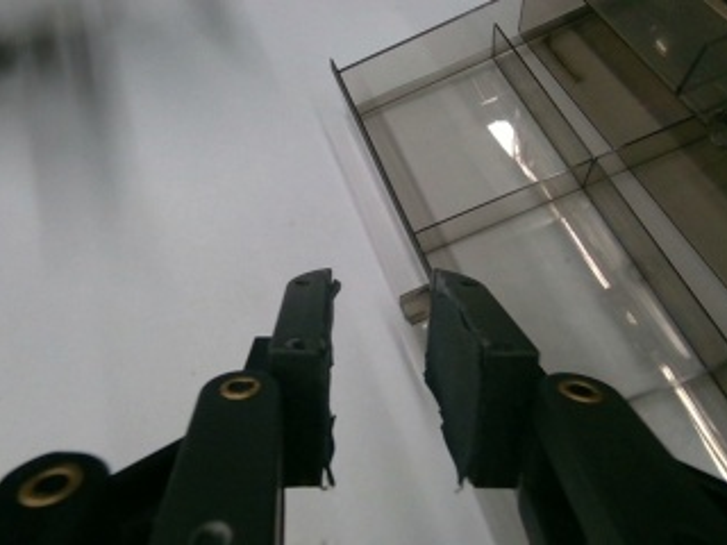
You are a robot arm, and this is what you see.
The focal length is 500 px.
Operator: Give the depth of the small drawer knob at (416, 307) relative to the camera. Measure in mm.
Robot: 177mm.
Operator: quick q: the spot at pixel (375, 464) farther from cam than the spot at pixel (471, 105)?
Robot: No.
Operator: Tell me whether the spot at pixel (516, 393) is closer to the camera than the spot at pixel (669, 46).
Robot: Yes.
